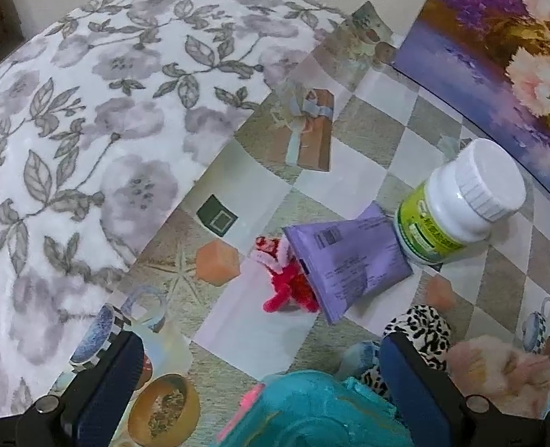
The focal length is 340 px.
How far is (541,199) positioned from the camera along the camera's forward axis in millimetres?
316

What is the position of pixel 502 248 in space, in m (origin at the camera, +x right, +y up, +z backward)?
(0.226, -0.021, -0.273)

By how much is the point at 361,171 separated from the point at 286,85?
99 millimetres

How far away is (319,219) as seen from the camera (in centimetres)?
24.7

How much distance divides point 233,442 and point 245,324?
0.333 feet

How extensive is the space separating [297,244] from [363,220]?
0.180ft

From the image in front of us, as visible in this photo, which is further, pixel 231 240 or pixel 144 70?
pixel 144 70

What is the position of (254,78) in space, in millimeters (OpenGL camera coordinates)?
(-19, 140, -298)

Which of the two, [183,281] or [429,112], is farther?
[429,112]

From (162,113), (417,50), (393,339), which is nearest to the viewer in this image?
(393,339)

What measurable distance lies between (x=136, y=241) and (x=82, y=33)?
284mm

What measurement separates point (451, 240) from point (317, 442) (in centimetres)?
15.4

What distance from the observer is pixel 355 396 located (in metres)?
0.123

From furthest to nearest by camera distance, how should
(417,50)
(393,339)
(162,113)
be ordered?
1. (417,50)
2. (162,113)
3. (393,339)

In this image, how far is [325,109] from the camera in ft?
0.956

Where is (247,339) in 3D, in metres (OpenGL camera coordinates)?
(-0.017, -0.074, -0.204)

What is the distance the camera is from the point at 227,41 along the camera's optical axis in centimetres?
31.7

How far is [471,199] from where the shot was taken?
0.172 metres

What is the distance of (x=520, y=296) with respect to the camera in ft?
0.839

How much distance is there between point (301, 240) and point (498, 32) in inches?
12.48

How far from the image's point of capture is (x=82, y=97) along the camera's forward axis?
0.259m

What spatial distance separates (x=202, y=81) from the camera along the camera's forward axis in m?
0.287

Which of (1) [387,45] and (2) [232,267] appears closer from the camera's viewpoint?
(2) [232,267]
